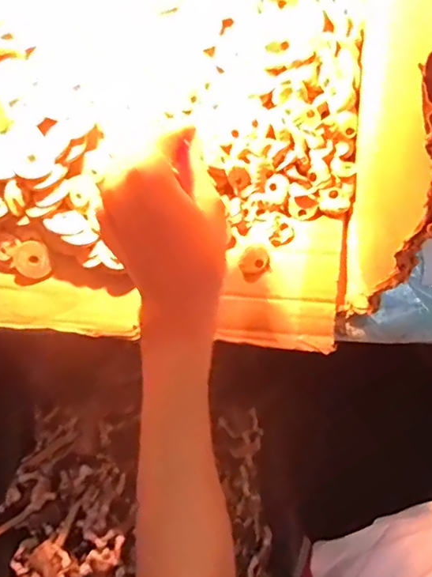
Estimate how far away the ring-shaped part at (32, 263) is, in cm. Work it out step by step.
Endpoints: (31, 240), (31, 280)
Physical size ≈ 3.0 cm
Size in the image = 280 - 240 = 40 px
Focal length ≈ 520 px
Depth = focal length * physical size / size in the image = 520 * 3.0 / 40 = 39.0 cm
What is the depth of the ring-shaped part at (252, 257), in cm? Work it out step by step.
Endpoints: (238, 261), (269, 261)
Physical size ≈ 2.3 cm
Size in the image = 269 - 238 = 31 px
Depth = focal length * physical size / size in the image = 520 * 2.3 / 31 = 38.6 cm
